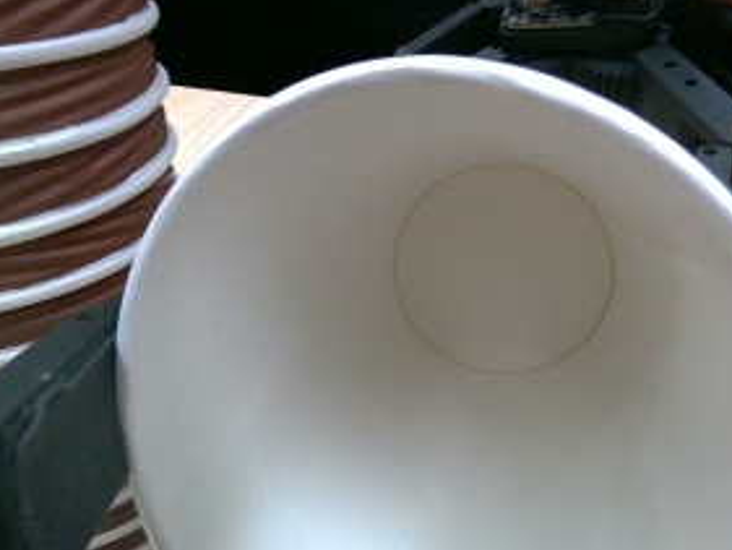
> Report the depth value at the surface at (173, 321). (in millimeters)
Depth: 72 millimeters.
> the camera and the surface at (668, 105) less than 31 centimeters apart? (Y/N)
Y
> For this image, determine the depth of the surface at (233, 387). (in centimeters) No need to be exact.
The surface at (233, 387) sits about 8 centimeters away.
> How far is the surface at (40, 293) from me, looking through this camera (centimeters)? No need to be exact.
It's roughly 11 centimeters from the lens.
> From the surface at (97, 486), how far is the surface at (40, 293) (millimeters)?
Straight line: 59 millimeters.
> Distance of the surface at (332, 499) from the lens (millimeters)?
Estimated at 86 millimeters.
